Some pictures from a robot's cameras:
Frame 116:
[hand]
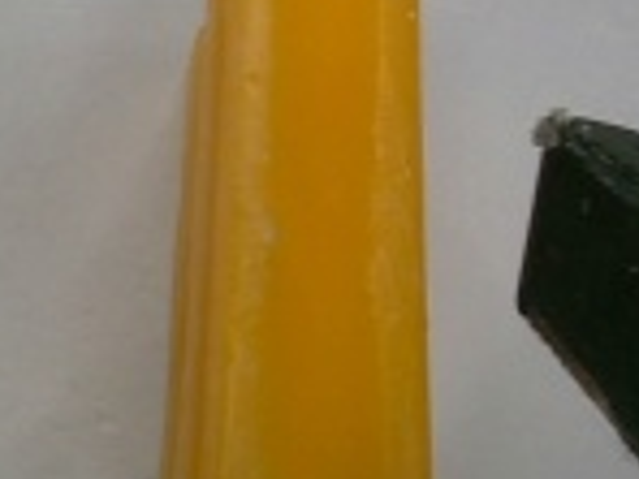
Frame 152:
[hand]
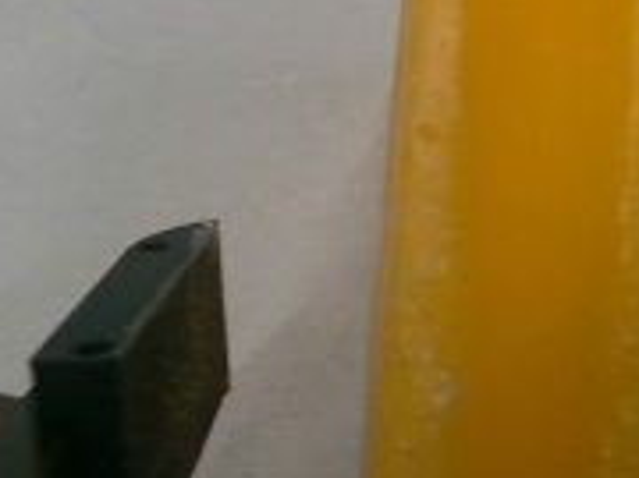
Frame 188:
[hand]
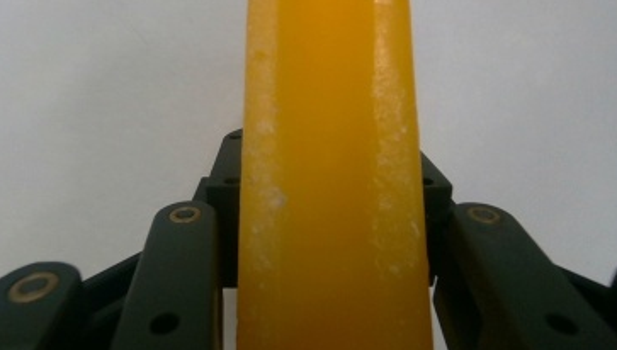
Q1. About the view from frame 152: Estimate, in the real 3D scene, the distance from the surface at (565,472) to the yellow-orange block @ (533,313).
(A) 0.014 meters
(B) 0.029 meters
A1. A

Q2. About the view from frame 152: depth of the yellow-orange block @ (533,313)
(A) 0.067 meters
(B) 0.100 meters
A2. A

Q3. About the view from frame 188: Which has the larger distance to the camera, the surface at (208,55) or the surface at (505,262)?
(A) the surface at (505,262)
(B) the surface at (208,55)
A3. B

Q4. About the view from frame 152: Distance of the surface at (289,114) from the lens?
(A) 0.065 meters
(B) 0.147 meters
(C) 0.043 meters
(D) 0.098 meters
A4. B

